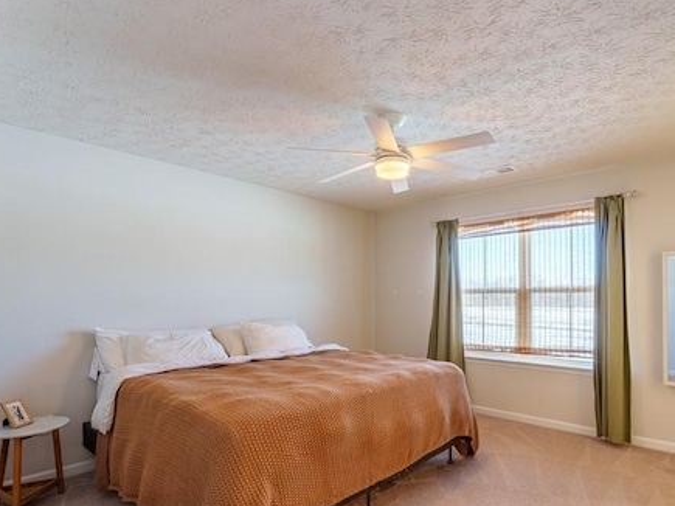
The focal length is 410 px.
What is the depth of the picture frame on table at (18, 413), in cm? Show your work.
Edges: (13, 399), (21, 427)
Actual size ≈ 18.0 cm
Apparent size = √((21 - 13)² + (427 - 399)²) = 29 px
Distance from the camera = focal length × actual size / apparent size = 410 × 18.0 / 29 = 254.5 cm
